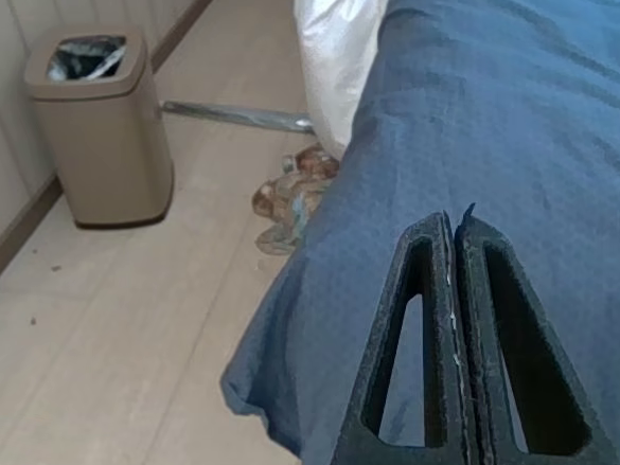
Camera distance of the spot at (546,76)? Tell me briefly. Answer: Approximately 48.6 centimeters.
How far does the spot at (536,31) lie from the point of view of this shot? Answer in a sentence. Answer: It's 53.9 centimeters away.
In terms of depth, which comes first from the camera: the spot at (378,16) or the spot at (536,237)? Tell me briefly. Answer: the spot at (536,237)
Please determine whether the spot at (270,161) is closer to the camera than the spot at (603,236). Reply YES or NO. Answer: NO
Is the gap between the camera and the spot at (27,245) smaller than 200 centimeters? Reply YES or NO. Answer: YES
